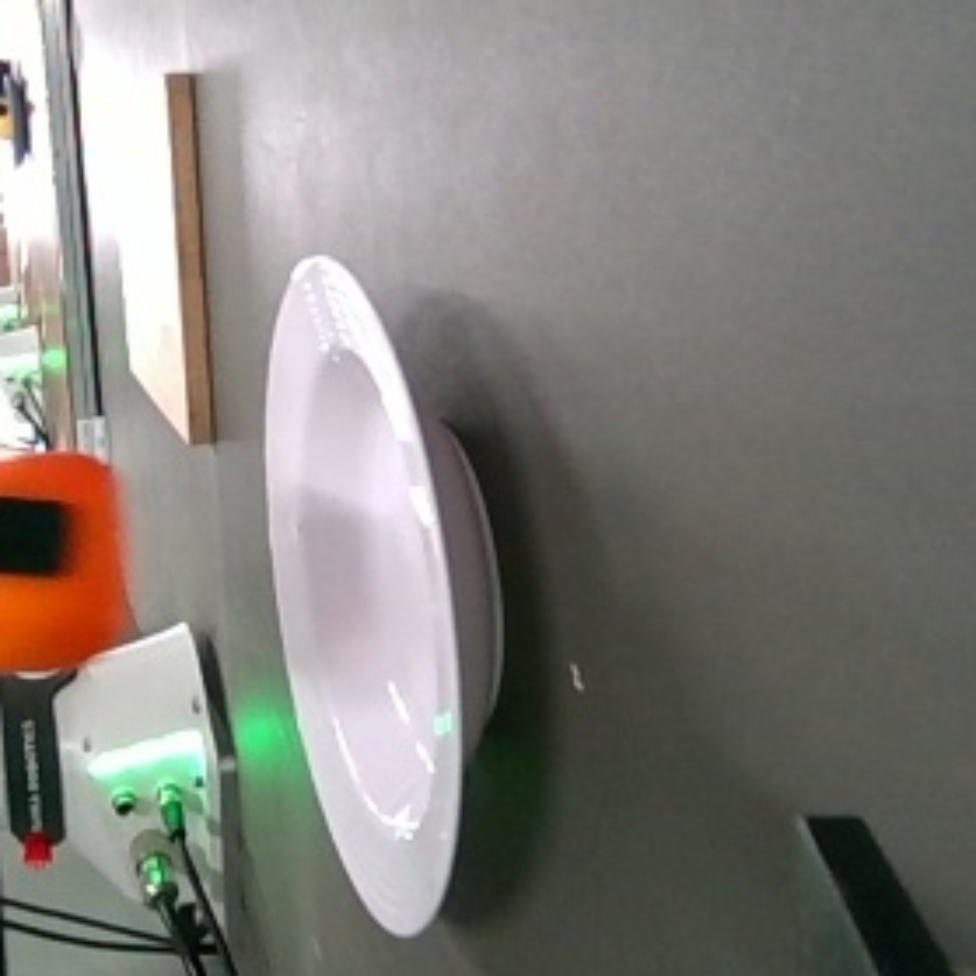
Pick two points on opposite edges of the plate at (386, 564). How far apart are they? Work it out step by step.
True span: about 19.3 cm
Edge pixels: (334, 261), (438, 907)
Apparent span = sqrt((438 - 334)^2 + (907 - 261)^2) = 654 px
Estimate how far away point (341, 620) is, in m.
0.512
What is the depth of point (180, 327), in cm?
87.7
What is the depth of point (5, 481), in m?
0.404
